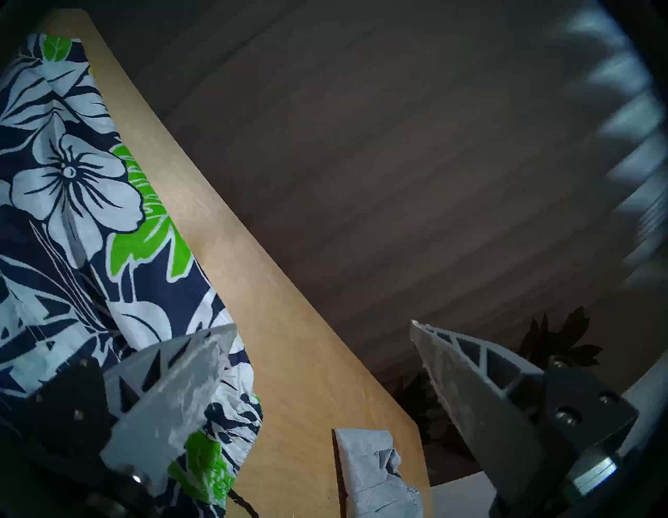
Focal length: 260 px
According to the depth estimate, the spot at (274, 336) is 13 in from the camera.
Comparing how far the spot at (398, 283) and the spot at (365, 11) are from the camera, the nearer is the spot at (365, 11).
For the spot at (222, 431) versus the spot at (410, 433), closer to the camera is the spot at (222, 431).
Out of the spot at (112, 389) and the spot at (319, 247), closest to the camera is the spot at (112, 389).
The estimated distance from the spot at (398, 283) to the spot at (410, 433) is 22 in.
